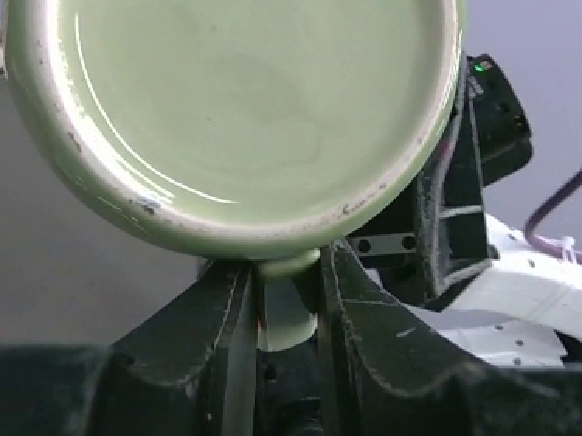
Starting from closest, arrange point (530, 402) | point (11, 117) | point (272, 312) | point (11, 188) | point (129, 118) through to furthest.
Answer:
point (530, 402), point (129, 118), point (272, 312), point (11, 188), point (11, 117)

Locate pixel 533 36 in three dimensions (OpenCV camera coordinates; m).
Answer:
(0.275, -0.206, 0.675)

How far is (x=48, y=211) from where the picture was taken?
58.8cm

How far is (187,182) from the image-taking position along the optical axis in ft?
0.337

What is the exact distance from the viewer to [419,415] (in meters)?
0.044

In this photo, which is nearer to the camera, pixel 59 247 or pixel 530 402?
pixel 530 402

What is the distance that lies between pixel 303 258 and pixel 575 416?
0.284 ft

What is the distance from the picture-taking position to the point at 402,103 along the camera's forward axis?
106mm

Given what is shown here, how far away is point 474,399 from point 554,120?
752 mm

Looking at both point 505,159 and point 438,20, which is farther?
point 505,159

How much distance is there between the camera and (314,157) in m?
0.105

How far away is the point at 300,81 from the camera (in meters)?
0.102

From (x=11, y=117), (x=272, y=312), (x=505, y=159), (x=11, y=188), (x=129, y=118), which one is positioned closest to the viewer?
(x=129, y=118)

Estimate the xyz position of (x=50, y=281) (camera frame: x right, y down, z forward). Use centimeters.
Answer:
(-21.4, 5.6, 54.1)

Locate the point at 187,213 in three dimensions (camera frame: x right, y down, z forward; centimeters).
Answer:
(-1.8, -0.1, 10.3)

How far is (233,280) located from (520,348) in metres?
0.465

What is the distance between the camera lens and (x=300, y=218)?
106mm

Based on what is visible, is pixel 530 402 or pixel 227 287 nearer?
pixel 530 402

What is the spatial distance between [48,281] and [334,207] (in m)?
0.490

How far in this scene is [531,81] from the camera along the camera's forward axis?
0.699 metres

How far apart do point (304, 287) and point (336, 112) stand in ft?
0.123

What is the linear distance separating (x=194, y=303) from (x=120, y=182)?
23 mm

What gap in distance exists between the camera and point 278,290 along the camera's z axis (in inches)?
4.79
